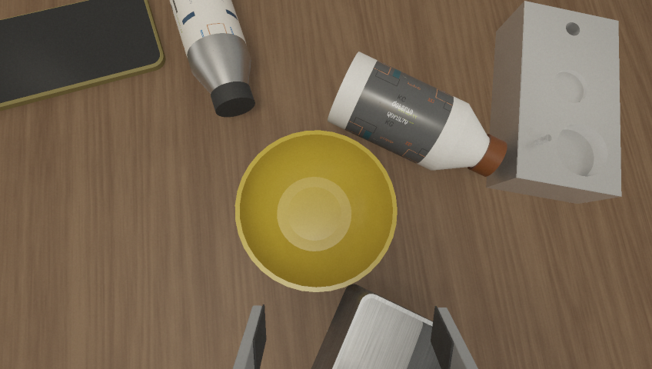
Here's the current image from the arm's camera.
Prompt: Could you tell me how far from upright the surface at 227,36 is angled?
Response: 62 degrees

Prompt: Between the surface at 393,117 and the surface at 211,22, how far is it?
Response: 14.5 centimetres

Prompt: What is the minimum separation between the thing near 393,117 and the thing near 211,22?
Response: 5.6 centimetres

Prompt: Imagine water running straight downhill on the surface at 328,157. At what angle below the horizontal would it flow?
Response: 54 degrees

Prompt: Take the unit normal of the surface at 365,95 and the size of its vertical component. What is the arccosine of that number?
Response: 24 degrees

